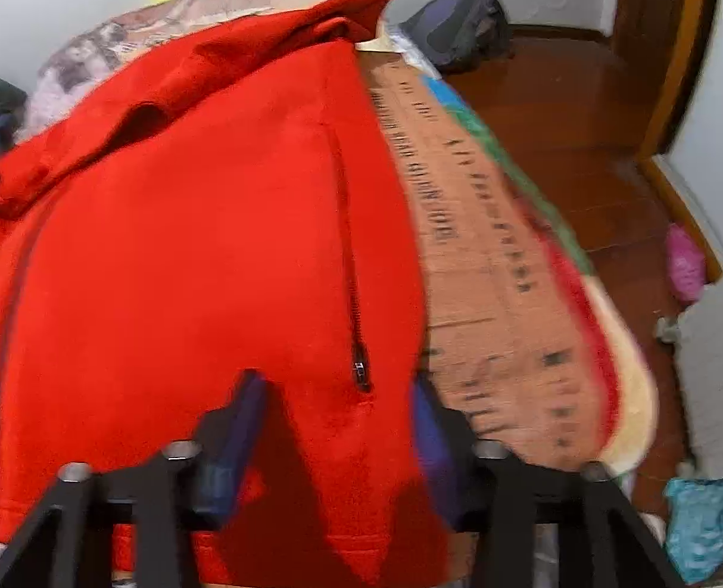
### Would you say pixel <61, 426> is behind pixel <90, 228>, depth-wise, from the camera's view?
no

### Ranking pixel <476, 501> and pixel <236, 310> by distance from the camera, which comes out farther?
pixel <236, 310>

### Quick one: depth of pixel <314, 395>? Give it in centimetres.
approximately 11.1 centimeters

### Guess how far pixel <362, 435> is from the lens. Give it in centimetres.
approximately 10.6 centimeters

